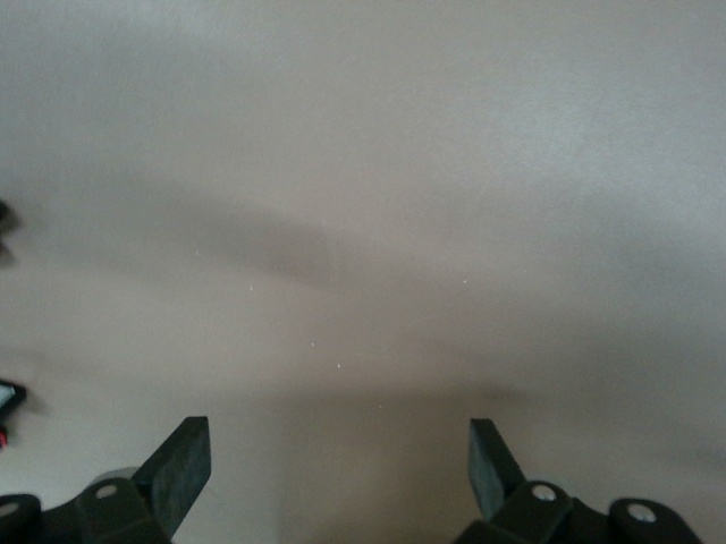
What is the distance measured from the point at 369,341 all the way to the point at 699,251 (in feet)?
0.758

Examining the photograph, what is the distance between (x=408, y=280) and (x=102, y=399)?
253mm

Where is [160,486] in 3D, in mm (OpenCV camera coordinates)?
(-55, 56, 116)

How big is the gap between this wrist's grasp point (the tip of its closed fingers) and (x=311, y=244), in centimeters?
15.4

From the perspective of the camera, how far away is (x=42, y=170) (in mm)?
274

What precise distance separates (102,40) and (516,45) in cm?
23.6

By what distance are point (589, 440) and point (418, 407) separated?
142 millimetres

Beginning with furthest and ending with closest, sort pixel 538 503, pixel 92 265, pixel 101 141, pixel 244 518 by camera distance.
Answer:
pixel 244 518 → pixel 92 265 → pixel 101 141 → pixel 538 503

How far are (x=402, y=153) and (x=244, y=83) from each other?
0.102 m

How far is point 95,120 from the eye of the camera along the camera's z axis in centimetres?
26.4

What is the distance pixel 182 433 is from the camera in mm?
132

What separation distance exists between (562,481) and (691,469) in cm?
10.4

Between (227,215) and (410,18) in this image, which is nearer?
(410,18)

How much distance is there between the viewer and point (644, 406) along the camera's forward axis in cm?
33.6

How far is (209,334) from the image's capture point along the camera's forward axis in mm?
316

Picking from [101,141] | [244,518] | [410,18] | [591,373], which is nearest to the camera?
[410,18]

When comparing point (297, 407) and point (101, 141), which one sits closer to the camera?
point (101, 141)

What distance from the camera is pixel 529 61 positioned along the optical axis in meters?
0.251

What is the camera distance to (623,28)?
24.5cm

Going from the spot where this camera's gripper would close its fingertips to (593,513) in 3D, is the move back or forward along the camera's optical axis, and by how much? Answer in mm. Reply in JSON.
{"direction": "back", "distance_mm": 59}

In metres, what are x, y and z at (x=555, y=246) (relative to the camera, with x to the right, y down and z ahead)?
(0.125, -0.020, 0.290)

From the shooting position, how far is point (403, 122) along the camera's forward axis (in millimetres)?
263

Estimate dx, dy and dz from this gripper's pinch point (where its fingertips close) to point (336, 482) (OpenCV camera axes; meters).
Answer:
(-0.015, 0.109, 0.200)

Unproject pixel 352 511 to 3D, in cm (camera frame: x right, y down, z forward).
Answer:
(-1.2, 20.3, 37.7)

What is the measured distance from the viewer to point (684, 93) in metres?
0.257

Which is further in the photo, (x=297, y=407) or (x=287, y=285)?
(x=297, y=407)

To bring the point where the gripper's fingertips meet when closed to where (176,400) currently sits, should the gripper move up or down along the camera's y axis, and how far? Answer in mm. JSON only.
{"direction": "down", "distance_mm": 33}
